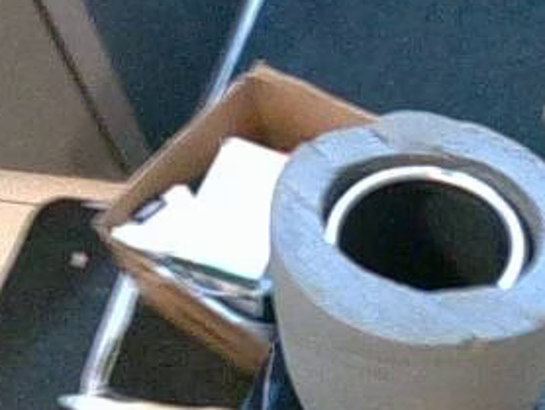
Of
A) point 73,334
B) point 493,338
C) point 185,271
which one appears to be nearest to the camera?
point 493,338

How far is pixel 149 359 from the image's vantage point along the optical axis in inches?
40.97

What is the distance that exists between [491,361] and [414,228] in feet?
0.056

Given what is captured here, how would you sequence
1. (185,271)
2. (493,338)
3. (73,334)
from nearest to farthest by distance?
1. (493,338)
2. (185,271)
3. (73,334)

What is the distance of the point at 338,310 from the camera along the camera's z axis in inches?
2.38

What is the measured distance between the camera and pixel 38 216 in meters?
1.228

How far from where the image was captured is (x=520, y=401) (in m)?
0.065

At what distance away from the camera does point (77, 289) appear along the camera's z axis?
1133mm

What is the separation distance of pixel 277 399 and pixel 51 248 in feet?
3.795

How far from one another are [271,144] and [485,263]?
41.51 inches

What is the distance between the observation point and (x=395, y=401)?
63mm

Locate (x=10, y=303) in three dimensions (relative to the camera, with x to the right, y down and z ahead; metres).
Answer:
(-0.372, 0.142, 1.139)

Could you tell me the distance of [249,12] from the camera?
140.2 centimetres

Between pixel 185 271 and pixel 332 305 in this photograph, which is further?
pixel 185 271

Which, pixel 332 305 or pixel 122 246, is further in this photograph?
pixel 122 246

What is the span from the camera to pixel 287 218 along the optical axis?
7.4cm

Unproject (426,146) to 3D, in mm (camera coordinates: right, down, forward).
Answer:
(15, -6, 76)

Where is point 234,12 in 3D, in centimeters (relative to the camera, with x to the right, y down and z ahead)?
(-6.3, -32.9, 136.6)

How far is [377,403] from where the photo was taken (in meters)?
0.064

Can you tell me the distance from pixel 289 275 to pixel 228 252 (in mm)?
867

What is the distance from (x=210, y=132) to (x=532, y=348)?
0.993 metres
